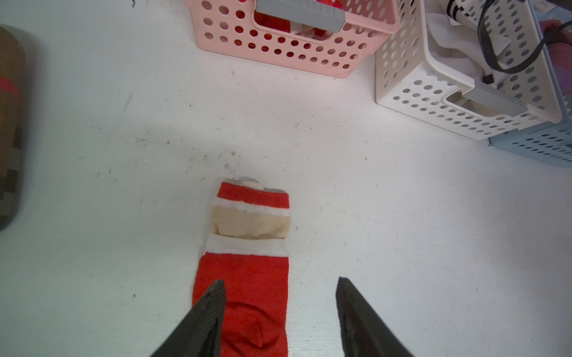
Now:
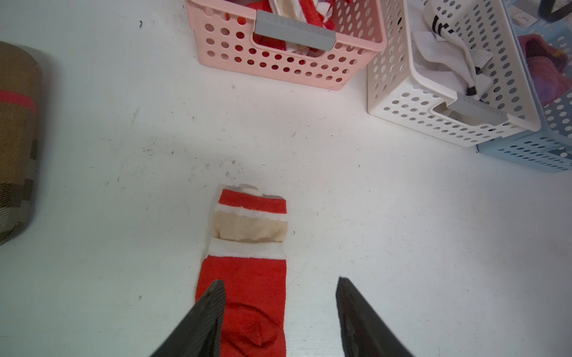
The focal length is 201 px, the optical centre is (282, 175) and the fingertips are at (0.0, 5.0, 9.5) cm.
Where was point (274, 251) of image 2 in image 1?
[275, 248]
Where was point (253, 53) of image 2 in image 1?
[254, 36]
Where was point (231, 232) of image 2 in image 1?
[231, 227]
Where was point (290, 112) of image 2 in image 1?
[294, 100]
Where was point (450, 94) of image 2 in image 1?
[467, 81]
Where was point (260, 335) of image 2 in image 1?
[261, 336]
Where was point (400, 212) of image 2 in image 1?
[408, 208]
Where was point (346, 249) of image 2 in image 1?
[351, 246]
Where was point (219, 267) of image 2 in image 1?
[218, 265]
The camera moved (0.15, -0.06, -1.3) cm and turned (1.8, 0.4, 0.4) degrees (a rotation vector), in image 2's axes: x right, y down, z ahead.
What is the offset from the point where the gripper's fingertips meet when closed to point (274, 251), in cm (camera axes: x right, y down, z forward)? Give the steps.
In image 1: (275, 248)
Lens distortion: small
Corrected for the turn = (275, 248) rotated by (-1.8, -0.4, -0.4) degrees = (274, 255)
Parallax in y = 255 − 251 = 4 px, too small to triangulate
Estimated depth ≈ 19.9 cm
Right of the camera ≈ -0.8 cm
Down from the camera ≈ 7.1 cm
From the fingertips = (right, down, depth) − fingertips = (-0.8, 7.1, 19.9) − (0.0, 5.0, 9.5) = (-0.8, 2.1, 10.4) cm
Would the fingertips close on that exact spot? no
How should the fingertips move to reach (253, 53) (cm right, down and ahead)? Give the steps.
In image 1: (254, 36)
Lens distortion: small
Corrected for the turn = (254, 36) rotated by (-1.8, -0.4, -0.4) degrees = (252, 45)
Parallax in y = 45 − 53 = -8 px, too small to triangulate
Estimated depth ≈ 22.4 cm
Right of the camera ≈ -3.2 cm
Down from the camera ≈ -12.8 cm
From the fingertips = (right, down, depth) − fingertips = (-3.2, -12.8, 22.4) − (0.0, 5.0, 9.5) = (-3.2, -17.8, 12.9) cm
Would the fingertips close on that exact spot? no
